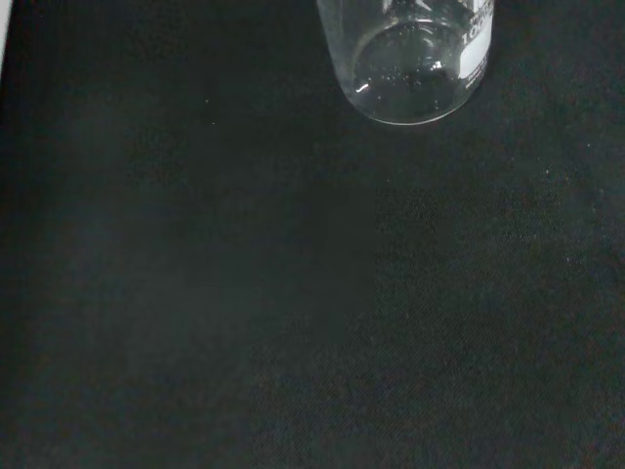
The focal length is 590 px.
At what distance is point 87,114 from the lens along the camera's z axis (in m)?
0.22

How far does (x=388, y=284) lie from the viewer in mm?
175

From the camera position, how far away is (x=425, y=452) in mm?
155

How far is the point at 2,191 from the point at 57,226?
2.9cm

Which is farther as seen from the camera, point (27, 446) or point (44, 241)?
point (44, 241)

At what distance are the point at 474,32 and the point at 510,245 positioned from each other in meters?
0.06

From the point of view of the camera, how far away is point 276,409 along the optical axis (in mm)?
167

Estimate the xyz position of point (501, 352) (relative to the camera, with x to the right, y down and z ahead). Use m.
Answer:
(0.050, 0.031, 0.162)

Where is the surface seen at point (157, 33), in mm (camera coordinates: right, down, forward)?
(-61, -79, 234)

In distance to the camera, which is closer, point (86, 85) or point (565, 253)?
point (565, 253)

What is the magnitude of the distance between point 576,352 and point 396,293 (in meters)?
0.05

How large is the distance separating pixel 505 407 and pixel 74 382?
0.12m

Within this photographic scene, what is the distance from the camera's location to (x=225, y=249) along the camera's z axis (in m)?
0.19

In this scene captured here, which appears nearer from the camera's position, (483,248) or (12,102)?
(483,248)

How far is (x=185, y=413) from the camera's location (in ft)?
0.56

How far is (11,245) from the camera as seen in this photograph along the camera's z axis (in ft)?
0.68

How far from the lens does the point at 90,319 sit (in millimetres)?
190

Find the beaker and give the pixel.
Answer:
(416, 64)
